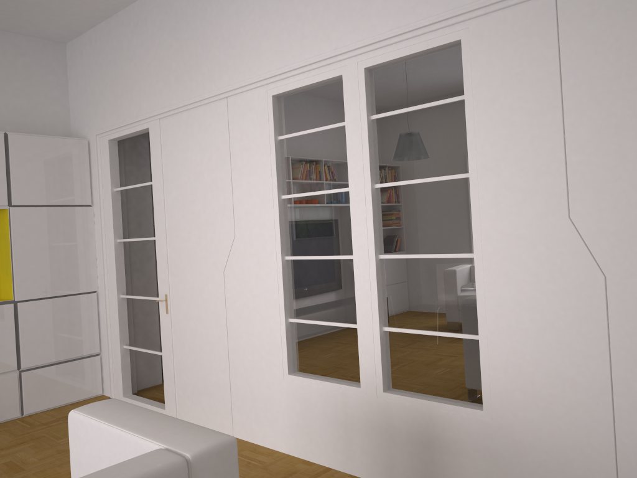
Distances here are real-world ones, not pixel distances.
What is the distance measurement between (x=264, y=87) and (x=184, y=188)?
3.71ft

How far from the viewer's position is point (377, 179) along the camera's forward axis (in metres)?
3.15

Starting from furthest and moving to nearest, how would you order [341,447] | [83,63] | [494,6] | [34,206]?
[83,63] > [34,206] > [341,447] > [494,6]

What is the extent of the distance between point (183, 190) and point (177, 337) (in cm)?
119

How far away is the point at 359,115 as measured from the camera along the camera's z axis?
316cm

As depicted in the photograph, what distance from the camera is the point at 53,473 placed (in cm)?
357

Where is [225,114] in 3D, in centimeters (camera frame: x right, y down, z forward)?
(-67, -81, 396)

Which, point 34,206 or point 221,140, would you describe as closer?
point 221,140

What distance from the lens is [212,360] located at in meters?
4.16

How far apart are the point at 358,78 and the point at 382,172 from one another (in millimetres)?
559

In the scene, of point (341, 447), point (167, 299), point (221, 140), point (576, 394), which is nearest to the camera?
point (576, 394)

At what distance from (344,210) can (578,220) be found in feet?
4.40

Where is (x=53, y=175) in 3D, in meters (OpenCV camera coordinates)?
(-2.43, -0.47, 5.06)

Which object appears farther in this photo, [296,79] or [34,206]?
[34,206]

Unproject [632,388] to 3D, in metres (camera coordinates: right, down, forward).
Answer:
(1.30, 0.66, 2.28)

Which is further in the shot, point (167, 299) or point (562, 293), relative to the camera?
point (167, 299)

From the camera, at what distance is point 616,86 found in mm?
2277

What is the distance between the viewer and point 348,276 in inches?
131

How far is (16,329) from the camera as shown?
4785mm

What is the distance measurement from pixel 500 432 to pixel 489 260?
831 mm

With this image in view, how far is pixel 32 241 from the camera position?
490cm

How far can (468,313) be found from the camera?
9.20 feet

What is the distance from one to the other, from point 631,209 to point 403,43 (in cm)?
141
